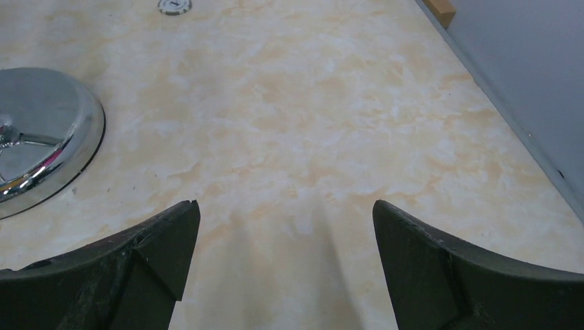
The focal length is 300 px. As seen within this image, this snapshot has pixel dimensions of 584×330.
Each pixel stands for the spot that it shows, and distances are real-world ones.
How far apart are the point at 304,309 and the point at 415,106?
211mm

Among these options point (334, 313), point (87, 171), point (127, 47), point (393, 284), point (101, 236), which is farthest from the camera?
point (127, 47)

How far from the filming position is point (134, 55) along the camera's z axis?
1.042ft

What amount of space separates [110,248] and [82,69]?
30.0cm

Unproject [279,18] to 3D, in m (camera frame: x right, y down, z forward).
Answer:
(-0.016, -0.181, 0.361)

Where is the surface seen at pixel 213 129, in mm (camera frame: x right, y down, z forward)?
(-70, -33, 265)

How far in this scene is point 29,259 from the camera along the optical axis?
20.1 centimetres

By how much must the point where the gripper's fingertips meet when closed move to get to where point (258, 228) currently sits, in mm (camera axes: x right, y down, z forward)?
(-20, 24, 68)

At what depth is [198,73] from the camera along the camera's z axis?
0.304 meters

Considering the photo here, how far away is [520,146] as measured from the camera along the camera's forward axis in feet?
0.868

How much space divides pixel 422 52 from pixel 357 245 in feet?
0.795

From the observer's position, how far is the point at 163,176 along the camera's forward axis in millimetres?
239

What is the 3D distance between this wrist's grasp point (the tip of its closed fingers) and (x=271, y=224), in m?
0.074

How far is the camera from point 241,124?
0.884ft

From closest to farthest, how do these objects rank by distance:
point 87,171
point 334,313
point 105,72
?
1. point 334,313
2. point 87,171
3. point 105,72

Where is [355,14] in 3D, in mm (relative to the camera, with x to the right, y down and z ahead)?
(80, -192, 371)

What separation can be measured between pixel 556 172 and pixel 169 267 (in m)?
0.308

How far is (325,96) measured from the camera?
0.291 metres

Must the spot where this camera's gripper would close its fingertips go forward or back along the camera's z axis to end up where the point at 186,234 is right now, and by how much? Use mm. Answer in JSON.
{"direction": "back", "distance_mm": 19}

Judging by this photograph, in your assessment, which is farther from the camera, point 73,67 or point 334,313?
point 73,67

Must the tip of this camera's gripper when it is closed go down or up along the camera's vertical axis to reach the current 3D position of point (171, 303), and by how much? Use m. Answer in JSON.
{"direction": "down", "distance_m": 0.032}

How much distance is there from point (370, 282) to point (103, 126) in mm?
254

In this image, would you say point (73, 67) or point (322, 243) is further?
point (73, 67)

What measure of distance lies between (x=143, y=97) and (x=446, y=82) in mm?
305

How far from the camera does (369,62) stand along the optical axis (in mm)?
321

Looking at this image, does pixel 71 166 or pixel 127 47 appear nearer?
pixel 71 166

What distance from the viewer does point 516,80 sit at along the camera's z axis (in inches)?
12.76
